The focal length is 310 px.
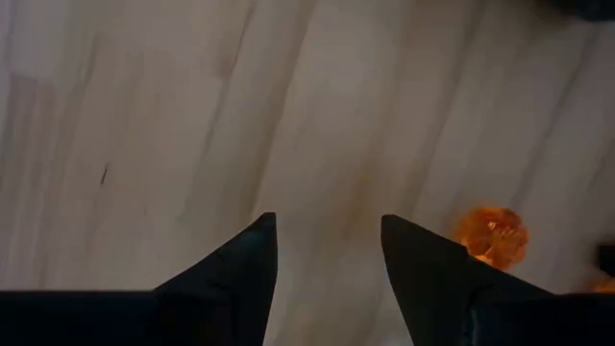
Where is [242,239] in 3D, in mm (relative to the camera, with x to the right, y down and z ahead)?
(-18, 17, 82)

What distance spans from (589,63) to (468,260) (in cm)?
9.2

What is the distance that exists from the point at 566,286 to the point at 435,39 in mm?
107

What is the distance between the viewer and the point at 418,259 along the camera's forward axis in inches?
3.21

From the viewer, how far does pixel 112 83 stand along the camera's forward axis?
106 mm

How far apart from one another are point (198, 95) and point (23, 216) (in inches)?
3.11

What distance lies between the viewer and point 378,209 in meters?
0.114

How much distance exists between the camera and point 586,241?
117mm

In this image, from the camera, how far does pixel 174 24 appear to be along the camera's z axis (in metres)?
0.104

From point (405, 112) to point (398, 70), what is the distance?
1.5 cm

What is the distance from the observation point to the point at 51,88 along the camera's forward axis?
106 millimetres

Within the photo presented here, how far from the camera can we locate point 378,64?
4.19 inches

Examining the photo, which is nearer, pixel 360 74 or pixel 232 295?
pixel 232 295

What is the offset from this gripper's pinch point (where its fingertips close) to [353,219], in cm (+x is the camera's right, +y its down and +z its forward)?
(0.6, -0.3, 0.5)

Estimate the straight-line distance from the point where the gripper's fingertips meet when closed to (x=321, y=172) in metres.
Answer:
0.021

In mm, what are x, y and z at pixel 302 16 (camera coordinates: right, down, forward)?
(-3, -53, 104)

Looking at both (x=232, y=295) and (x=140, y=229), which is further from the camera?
(x=140, y=229)

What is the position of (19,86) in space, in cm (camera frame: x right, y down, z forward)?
(-10.0, -3.1, 10.6)

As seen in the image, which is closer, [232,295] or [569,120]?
[232,295]

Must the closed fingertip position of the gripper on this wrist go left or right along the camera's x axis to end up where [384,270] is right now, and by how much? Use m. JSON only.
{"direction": "right", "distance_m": 0.018}

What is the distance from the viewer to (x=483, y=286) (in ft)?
0.197

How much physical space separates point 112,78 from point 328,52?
2.93 inches

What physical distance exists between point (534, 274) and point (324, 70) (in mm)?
111

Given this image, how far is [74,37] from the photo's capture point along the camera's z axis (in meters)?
0.104

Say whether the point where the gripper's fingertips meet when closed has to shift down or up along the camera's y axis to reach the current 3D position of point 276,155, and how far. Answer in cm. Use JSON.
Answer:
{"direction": "up", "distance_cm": 2.6}
